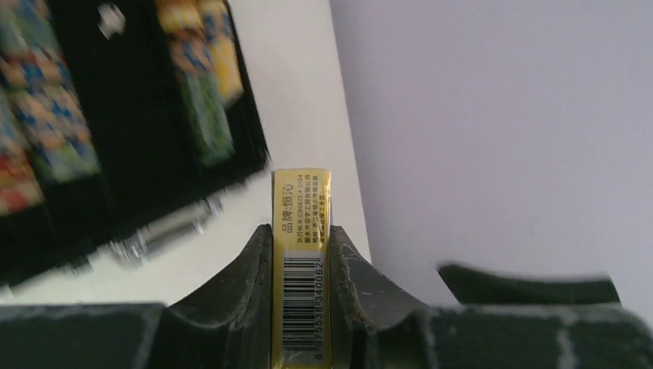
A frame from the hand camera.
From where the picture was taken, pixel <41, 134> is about 23.1 centimetres away.
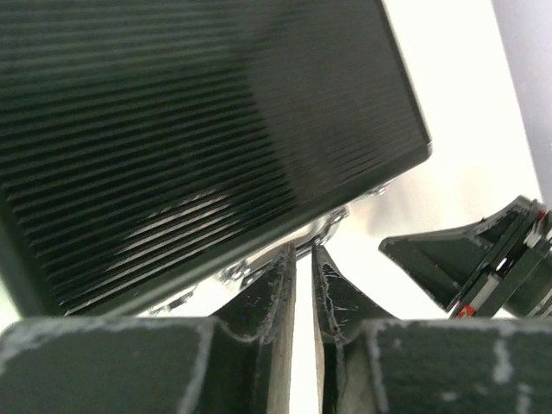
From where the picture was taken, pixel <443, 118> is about 42.7 centimetres away.
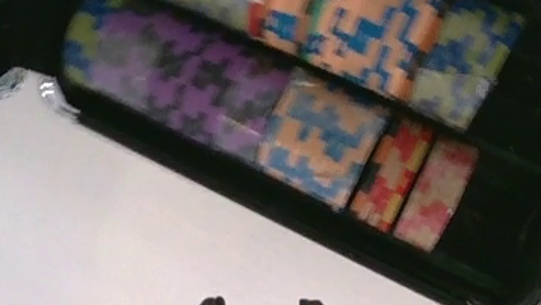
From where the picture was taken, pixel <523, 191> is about 22.5 centimetres away.
